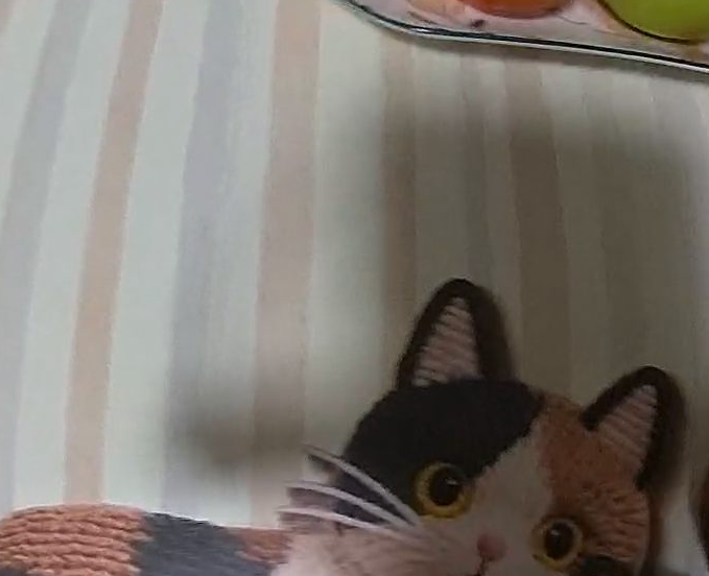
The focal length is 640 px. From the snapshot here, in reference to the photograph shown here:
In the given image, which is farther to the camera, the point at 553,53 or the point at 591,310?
the point at 553,53

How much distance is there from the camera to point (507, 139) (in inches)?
8.11

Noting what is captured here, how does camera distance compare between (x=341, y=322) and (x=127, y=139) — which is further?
(x=127, y=139)

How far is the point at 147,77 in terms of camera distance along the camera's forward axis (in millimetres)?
224

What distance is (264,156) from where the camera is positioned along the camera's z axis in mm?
209

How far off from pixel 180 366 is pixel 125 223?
2.15 inches

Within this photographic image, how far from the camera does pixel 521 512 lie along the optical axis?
171mm

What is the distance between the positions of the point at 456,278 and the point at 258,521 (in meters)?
0.093

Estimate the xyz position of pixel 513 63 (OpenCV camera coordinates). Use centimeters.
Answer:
(5.7, -8.2, 21.5)

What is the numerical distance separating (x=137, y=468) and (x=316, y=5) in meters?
0.178

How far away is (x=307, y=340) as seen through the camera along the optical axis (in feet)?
0.621

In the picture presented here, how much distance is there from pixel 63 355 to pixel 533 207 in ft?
0.520

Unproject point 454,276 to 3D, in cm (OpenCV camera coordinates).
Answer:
(3.0, -0.4, 19.3)

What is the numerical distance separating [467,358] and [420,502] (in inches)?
1.73

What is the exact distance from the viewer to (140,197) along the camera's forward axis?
208 mm

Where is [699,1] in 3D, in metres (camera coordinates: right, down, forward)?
(0.112, -0.099, 0.173)

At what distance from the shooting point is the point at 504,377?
0.183 metres

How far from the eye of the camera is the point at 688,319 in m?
0.185

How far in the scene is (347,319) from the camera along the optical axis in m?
0.191

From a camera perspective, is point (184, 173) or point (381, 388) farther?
point (184, 173)

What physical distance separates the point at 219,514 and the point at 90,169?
129 mm
